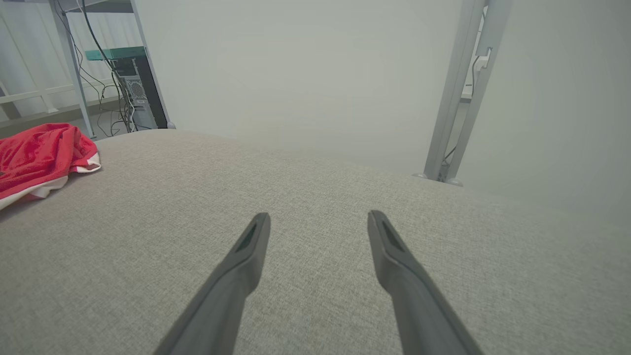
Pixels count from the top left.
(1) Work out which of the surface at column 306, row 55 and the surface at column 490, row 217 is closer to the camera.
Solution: The surface at column 490, row 217
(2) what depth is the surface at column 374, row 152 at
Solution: 58.0 cm
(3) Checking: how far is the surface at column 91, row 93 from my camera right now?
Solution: 157.2 cm
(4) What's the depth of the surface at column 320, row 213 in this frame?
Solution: 21.0 cm
